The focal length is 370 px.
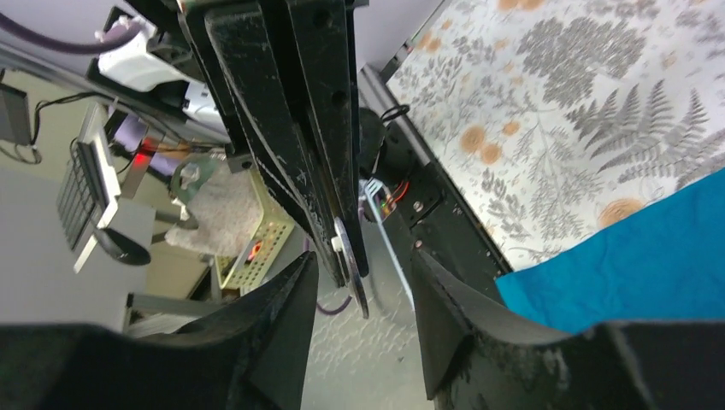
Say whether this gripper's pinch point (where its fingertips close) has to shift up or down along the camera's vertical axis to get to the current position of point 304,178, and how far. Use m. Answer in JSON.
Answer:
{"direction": "up", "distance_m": 0.031}

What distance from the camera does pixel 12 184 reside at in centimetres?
200.6

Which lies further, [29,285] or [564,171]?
[29,285]

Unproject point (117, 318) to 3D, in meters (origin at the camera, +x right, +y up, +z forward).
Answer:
(-1.282, -0.562, 1.887)

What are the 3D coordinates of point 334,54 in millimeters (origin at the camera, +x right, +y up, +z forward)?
(-13, 62, 148)

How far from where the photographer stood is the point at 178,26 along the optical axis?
241 mm

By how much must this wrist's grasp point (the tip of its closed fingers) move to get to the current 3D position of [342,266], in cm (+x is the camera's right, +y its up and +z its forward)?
(-1.0, -0.8, 1.7)

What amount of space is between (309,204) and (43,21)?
695 mm

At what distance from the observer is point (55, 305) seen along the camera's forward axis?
175.1 centimetres

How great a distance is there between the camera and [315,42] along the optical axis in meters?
0.145

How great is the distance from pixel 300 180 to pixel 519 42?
45.5 centimetres

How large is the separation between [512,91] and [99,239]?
717 millimetres

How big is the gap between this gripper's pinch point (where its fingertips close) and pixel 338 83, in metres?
0.072

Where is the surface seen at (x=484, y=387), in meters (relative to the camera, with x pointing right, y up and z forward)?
(0.020, -0.029, 0.061)

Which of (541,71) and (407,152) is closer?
(541,71)

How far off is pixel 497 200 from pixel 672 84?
19.6 centimetres

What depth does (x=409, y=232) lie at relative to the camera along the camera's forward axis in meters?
0.536

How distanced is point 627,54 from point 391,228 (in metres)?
0.356

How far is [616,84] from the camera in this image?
380 millimetres

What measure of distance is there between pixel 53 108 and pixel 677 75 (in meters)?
0.916

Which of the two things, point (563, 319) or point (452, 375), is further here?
point (563, 319)

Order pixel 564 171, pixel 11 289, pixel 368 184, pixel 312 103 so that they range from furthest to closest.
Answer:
pixel 11 289 → pixel 368 184 → pixel 564 171 → pixel 312 103

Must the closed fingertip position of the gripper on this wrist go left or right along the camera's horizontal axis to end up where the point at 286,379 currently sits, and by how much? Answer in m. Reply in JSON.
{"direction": "left", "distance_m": 0.020}

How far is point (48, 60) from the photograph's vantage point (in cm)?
60.1

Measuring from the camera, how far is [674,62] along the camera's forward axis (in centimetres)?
34.6

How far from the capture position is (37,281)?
176.8cm

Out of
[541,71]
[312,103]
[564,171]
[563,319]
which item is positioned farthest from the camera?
[541,71]
